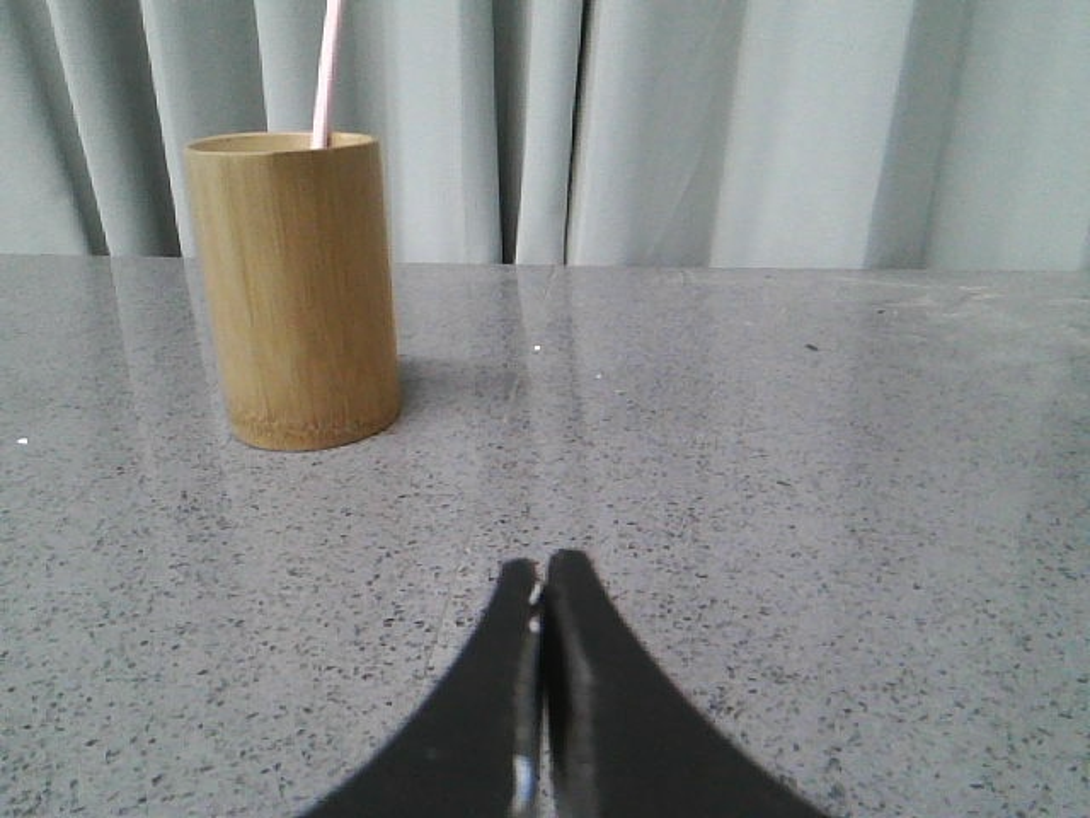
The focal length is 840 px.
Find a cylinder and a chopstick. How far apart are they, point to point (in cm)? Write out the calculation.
Cylinder: at (297, 288), depth ≈ 34.0 cm
Chopstick: at (324, 72), depth ≈ 38.2 cm
Offset in the image plane ≈ 10.3 cm
Depth offset = 38.2 − 34.0 = 4.2 cm
Total distance = √(offset in the image plane² + depth offset²) = √(10.3² + 4.2²) = 11.1 cm
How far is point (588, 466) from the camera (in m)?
0.36
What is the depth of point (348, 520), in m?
0.32
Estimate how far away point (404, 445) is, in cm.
37.5
